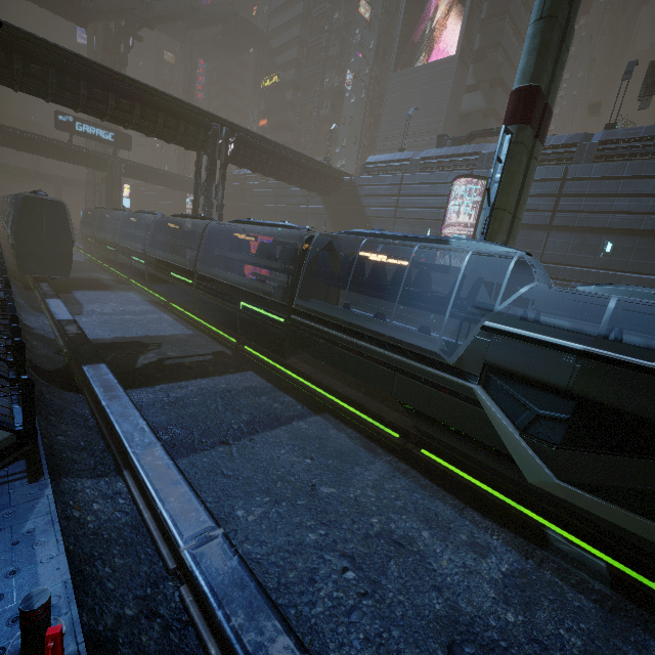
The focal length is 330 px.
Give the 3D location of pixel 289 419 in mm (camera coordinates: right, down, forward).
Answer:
(-1241, 2963, 10594)

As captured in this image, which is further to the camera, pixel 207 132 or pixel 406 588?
pixel 207 132

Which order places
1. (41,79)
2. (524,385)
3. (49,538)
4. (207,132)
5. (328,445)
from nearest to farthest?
(49,538) < (524,385) < (328,445) < (41,79) < (207,132)

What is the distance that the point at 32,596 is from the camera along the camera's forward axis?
321 centimetres

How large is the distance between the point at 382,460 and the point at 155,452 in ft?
19.0

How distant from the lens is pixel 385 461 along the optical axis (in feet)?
30.2

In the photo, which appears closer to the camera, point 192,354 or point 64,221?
point 192,354

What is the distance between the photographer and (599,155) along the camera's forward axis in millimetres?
19422

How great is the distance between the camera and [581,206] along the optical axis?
64.7 ft

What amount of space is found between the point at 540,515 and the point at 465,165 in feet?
81.4

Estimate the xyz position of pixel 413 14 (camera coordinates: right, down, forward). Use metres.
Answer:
(11.09, -40.10, 42.00)

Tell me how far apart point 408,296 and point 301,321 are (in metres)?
4.23

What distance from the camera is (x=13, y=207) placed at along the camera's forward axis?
79.5ft

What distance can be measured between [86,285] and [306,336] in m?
23.0

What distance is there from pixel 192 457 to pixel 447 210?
2444cm

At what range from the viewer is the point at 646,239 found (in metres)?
18.0

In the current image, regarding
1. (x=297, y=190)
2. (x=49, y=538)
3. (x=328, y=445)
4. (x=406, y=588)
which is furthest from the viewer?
(x=297, y=190)

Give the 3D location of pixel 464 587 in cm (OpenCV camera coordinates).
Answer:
(244, 465, 584)

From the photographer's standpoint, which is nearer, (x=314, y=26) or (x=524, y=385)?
(x=524, y=385)

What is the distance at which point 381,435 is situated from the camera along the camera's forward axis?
34.0 feet

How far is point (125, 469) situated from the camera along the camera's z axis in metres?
7.01

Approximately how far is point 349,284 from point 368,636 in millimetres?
7812

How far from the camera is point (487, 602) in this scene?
5656 mm
